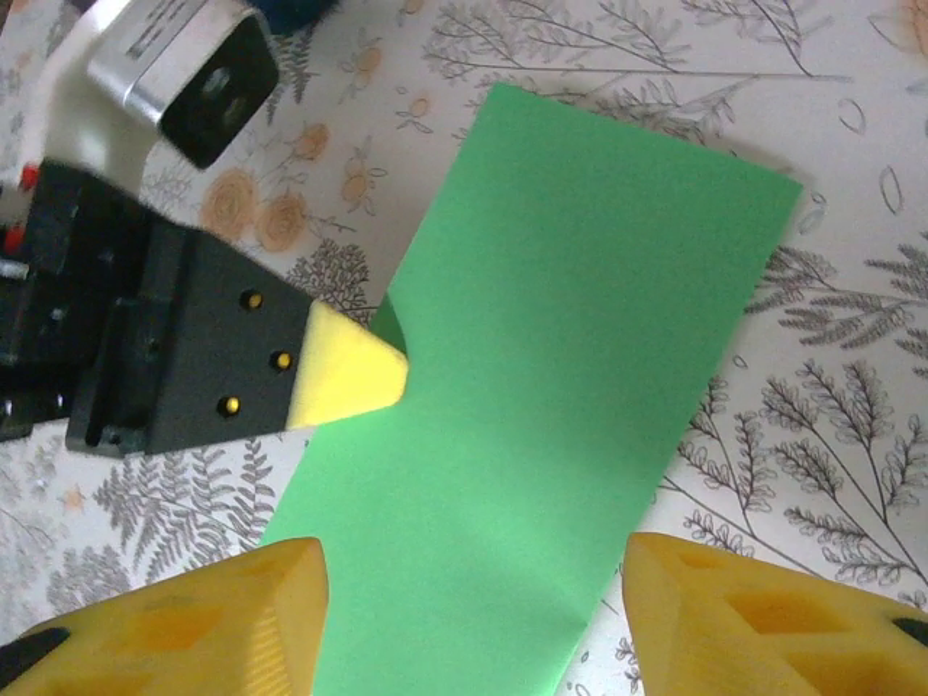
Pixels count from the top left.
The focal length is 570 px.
Is the robot's tool lined up with the green paper at <572, 289>, allowing 0.02 m of error?
a) No
b) Yes

a) No

how far do I still have to push forward to be even with the green paper at <572, 289>
a) 0.101 m
b) 0.194 m

a) 0.101 m

